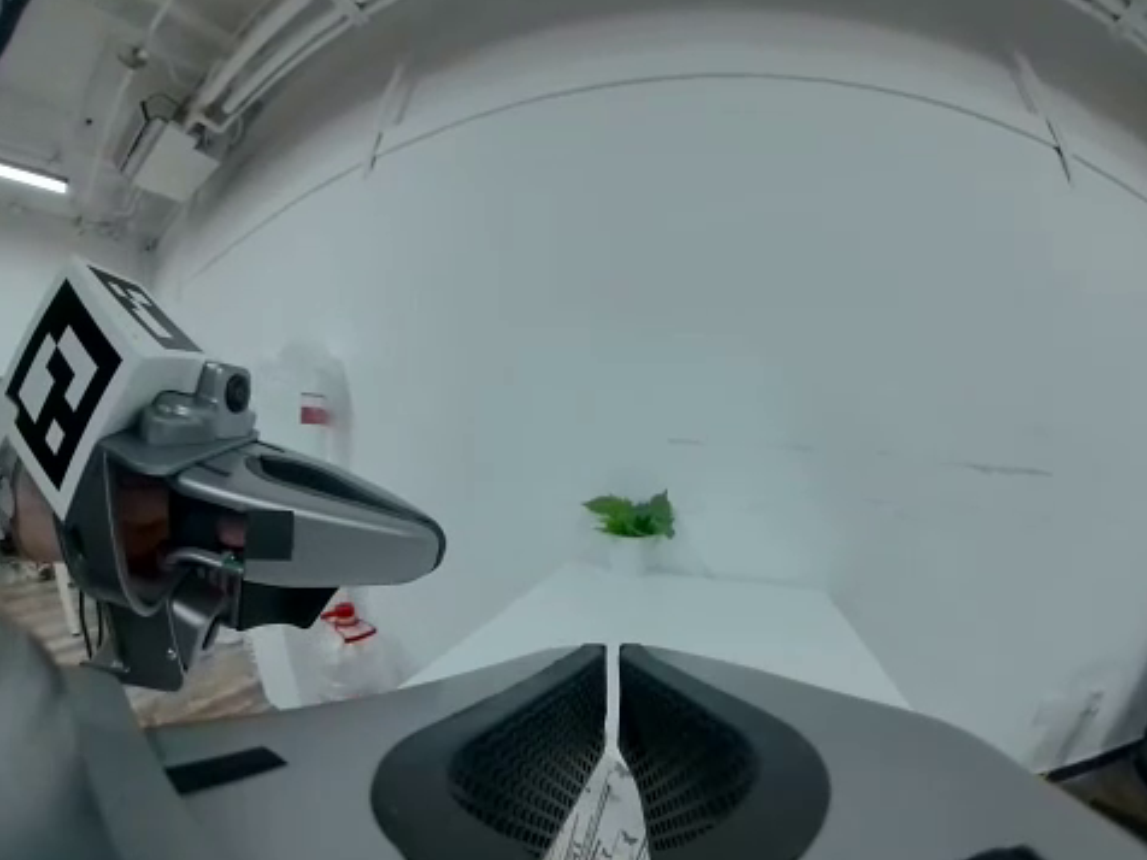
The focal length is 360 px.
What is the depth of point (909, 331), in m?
0.660
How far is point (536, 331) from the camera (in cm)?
86.3
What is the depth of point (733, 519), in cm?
77.1
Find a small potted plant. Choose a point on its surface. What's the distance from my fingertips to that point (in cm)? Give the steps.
Where the fingertips would meet: at (604, 636), depth ≈ 10.7 cm
Small potted plant: at (632, 523), depth ≈ 75.8 cm
Forward = object depth − fingertip depth = 75.8 − 10.7 = 65.1 cm
Right of the fingertips ≈ 1.8 cm
Down from the fingertips ≈ 7.2 cm
Distance = √(forward² + right² + down²) = √(65.1² + 1.8² + 7.2²) = 65.5 cm
